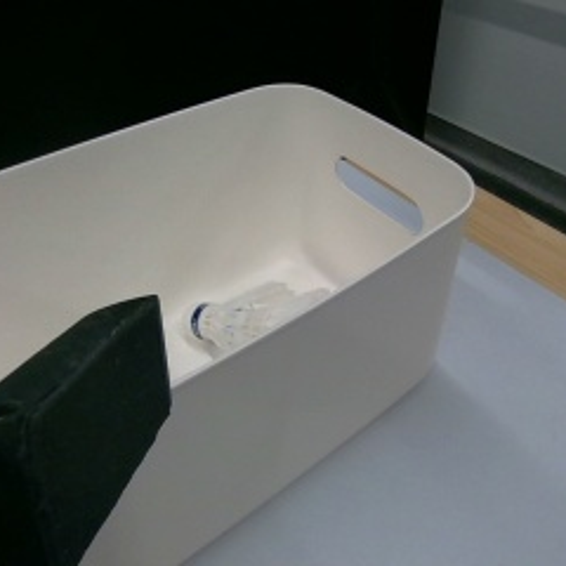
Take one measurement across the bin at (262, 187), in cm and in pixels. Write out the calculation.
Actual span ~ 22.4 cm
Edges: (109, 134), (237, 519)
Apparent span = sqrt((237 - 109)**2 + (519 - 134)**2) = 406 px
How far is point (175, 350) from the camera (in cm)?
36.1
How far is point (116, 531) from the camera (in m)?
0.204
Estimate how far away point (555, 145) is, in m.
1.482
